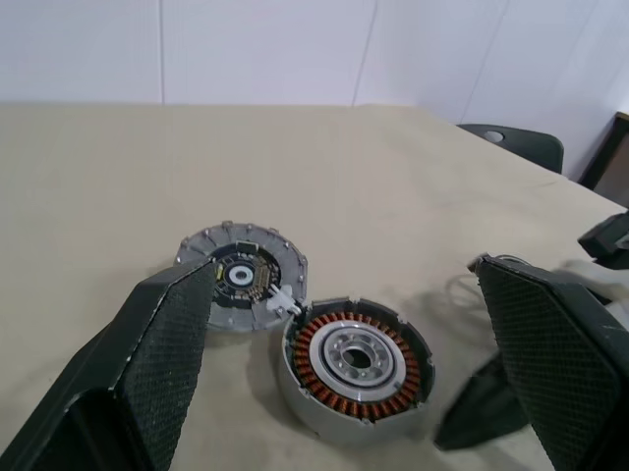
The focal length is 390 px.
Between pixel (533,339) and the flat silver-grey slotted lid at (242,275), the nearer to the camera turns out to be pixel (533,339).
The picture puts the round grey motor housing at (354,367) at a depth of 7.7in.
For pixel (241,410) versus pixel (531,300), the deeper object is pixel (241,410).
The camera sees pixel (365,107) at a depth of 31.9in.
